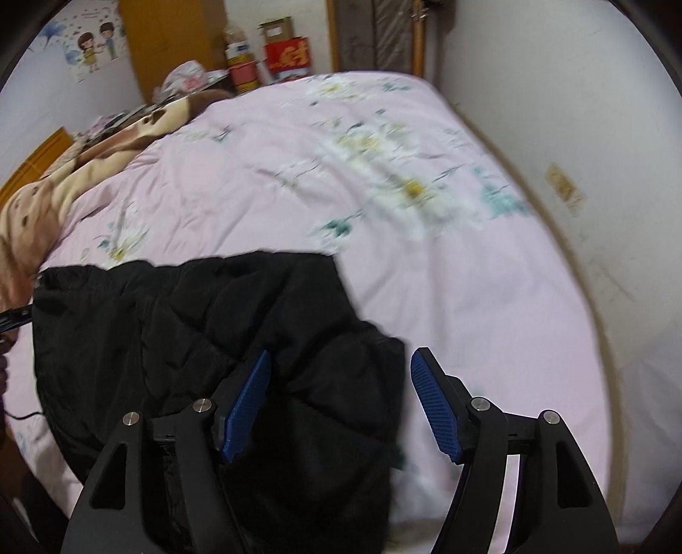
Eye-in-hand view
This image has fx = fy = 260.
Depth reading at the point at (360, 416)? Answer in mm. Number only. 131
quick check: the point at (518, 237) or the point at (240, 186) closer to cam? point at (518, 237)
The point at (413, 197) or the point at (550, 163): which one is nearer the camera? point at (413, 197)
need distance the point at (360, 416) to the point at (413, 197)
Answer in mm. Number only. 258
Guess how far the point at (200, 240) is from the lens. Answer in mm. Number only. 369
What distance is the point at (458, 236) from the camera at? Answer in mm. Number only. 252
